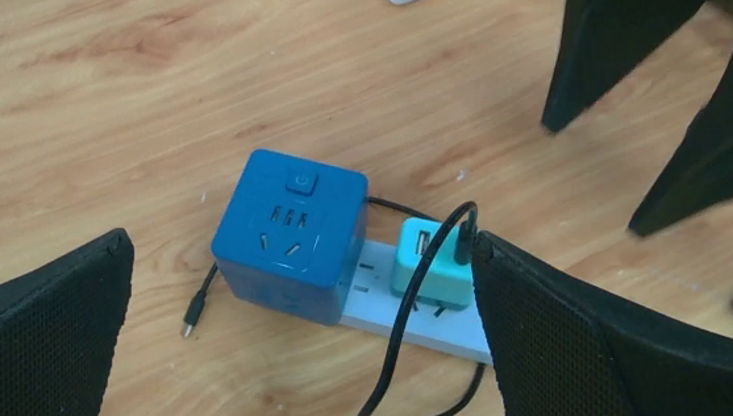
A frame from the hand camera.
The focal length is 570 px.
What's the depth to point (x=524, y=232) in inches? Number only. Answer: 14.0
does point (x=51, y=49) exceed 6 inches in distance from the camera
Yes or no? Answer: yes
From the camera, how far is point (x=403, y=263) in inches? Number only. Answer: 10.4
